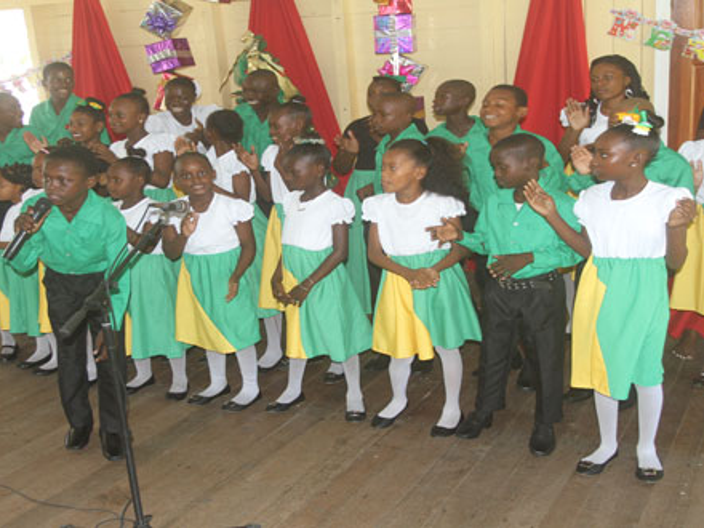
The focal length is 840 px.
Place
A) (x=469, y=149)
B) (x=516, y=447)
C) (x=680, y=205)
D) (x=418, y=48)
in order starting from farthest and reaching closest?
(x=418, y=48), (x=469, y=149), (x=516, y=447), (x=680, y=205)

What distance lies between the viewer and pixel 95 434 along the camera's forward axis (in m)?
3.75

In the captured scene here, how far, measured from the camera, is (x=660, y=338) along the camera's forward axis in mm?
2946

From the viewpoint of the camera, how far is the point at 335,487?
315 cm

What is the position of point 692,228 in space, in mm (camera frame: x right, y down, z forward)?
(1511, -160, 3793)

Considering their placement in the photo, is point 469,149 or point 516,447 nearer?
point 516,447

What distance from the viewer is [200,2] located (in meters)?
6.63

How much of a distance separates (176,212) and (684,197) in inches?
65.2

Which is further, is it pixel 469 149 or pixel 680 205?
pixel 469 149

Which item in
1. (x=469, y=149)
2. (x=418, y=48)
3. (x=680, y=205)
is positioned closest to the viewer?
(x=680, y=205)

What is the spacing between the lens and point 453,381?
3544 millimetres

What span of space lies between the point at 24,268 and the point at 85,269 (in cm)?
24

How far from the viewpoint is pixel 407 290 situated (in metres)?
3.46

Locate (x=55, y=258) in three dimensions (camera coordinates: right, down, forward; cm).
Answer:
(-118, -2, 328)

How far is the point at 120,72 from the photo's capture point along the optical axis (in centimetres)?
683

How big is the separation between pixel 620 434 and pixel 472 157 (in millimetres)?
1449

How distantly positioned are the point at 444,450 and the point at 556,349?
612 millimetres

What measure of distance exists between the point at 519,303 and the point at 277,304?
125cm

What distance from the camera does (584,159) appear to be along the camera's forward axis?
3.09 metres

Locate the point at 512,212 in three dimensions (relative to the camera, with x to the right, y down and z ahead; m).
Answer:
(0.60, -0.19, 3.16)

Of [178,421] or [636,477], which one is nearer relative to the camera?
[636,477]

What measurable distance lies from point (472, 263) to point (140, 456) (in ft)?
9.53

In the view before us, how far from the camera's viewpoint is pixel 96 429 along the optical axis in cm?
381
